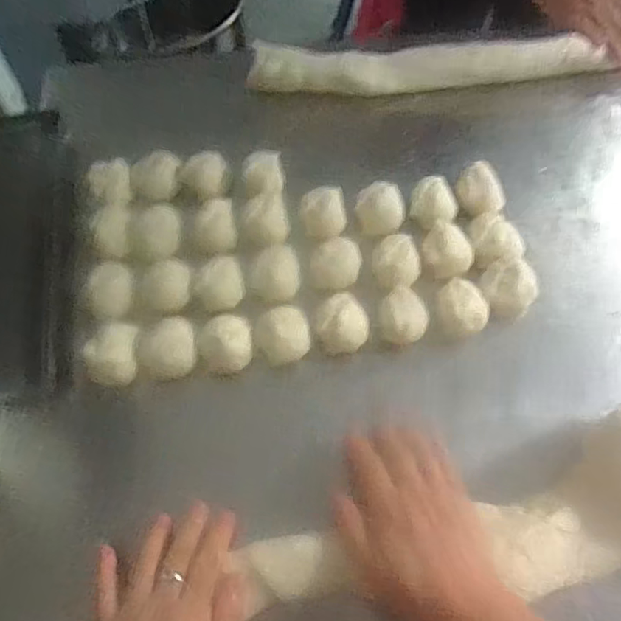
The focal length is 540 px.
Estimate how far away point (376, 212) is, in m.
0.553
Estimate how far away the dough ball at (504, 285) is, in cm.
52.7
